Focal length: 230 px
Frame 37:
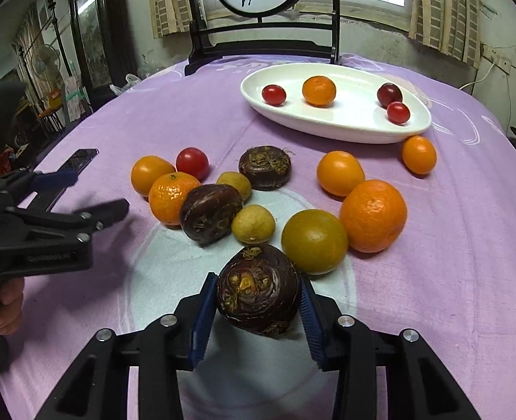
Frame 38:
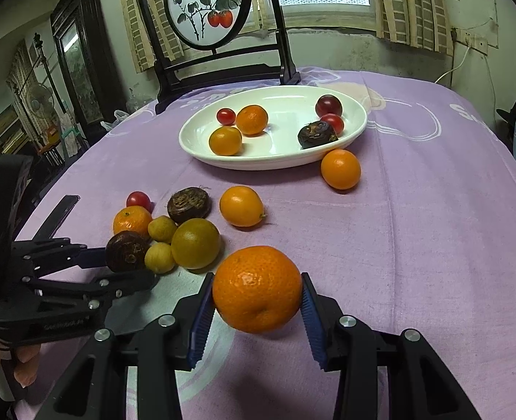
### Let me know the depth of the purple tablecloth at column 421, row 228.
153 millimeters

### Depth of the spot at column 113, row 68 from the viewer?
1134 millimeters

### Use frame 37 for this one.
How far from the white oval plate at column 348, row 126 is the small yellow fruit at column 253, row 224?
119 millimeters

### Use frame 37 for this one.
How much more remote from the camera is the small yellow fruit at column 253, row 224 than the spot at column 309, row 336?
54 millimeters

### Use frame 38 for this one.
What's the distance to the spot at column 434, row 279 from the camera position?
122 millimeters

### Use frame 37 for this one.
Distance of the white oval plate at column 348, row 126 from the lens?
171 millimeters

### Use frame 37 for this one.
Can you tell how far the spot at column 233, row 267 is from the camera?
107 millimeters

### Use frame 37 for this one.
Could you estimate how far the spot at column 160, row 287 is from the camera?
132 millimeters

